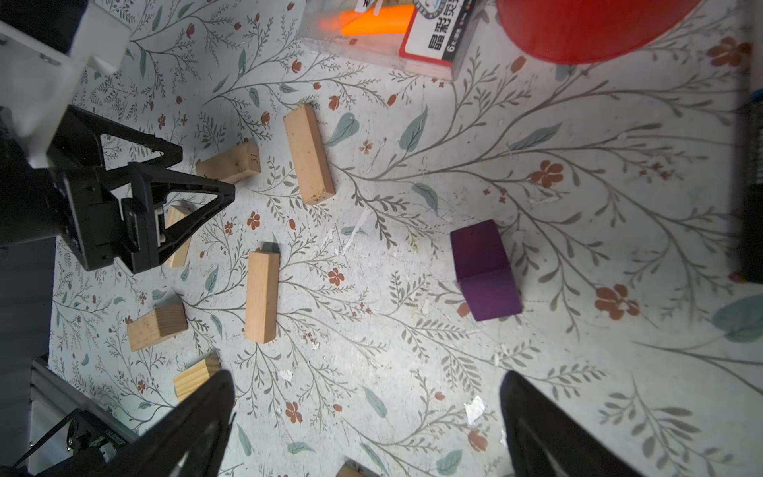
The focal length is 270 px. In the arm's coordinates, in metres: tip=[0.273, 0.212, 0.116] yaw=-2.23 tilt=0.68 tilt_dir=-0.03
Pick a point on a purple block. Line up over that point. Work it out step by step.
Purple block: at (483, 269)
Spot straight below the gripper: (430, 317)
Offset right in the picture: about 0.037 m
Offset up in the picture: about 0.035 m
Picture right, in the arm's axes = (cos(yaw), sin(yaw)) = (cos(-2.23), sin(-2.23)) = (-0.612, -0.790)
Picture up, in the arm's axes = (-sin(yaw), cos(yaw)) = (0.790, -0.612)
Move = offset right * picture right + offset up * picture up = 0.037 * (-0.612, -0.790) + 0.035 * (0.790, -0.612) = (0.005, -0.051) m
Target = tip + move = (0.273, 0.212) + (0.005, -0.051) = (0.278, 0.161) m
Distance to move = sqrt(0.005^2 + (-0.051)^2) = 0.051 m
Lined up before moving (within 0.02 m)? 0.051 >= 0.02, so no
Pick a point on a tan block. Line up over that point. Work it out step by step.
Tan block: at (306, 143)
Spot straight below the gripper: (430, 317)
Offset right in the picture: about -0.095 m
Offset up in the picture: about 0.129 m
Picture right, in the arm's axes = (cos(yaw), sin(yaw)) = (cos(-2.23), sin(-2.23)) = (-0.612, -0.790)
Picture up, in the arm's axes = (-sin(yaw), cos(yaw)) = (0.790, -0.612)
Move = offset right * picture right + offset up * picture up = -0.095 * (-0.612, -0.790) + 0.129 * (0.790, -0.612) = (0.160, -0.004) m
Target = tip + move = (0.273, 0.212) + (0.160, -0.004) = (0.433, 0.208) m
Distance to move = sqrt(0.160^2 + (-0.004)^2) = 0.160 m
Lined up before moving (within 0.02 m)? 0.160 >= 0.02, so no
